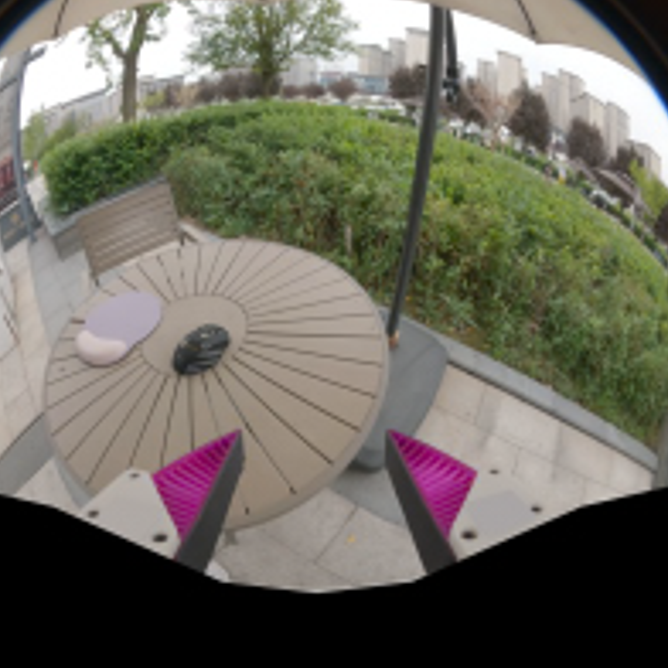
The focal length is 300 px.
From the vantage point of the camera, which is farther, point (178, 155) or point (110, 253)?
point (178, 155)

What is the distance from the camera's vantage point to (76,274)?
1902mm

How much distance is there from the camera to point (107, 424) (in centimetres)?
40.3

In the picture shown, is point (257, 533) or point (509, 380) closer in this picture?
point (257, 533)

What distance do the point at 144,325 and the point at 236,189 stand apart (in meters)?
2.123

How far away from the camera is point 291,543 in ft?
3.107

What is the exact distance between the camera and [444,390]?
1540 millimetres

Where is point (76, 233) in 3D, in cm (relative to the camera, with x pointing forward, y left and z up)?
(211.5, 273.0, 105.0)

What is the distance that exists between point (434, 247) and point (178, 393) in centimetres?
144.9

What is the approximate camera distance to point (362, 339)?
2.016 feet

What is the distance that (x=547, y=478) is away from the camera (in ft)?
3.728

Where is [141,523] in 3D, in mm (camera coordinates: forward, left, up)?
(65, 60, -62)

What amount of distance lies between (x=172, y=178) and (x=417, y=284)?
267.6cm

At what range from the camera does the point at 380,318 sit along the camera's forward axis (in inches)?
26.16

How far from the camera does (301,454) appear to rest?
0.429 metres

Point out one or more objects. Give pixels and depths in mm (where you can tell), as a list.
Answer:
- round slatted wooden table (277, 403): 490 mm
- chair (131, 223): 1033 mm
- dark mouse (202, 349): 515 mm
- green hedge (499, 216)
- parasol pole (420, 199): 921 mm

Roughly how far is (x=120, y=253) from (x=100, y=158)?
8.170 feet

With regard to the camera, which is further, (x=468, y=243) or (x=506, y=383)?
(x=506, y=383)
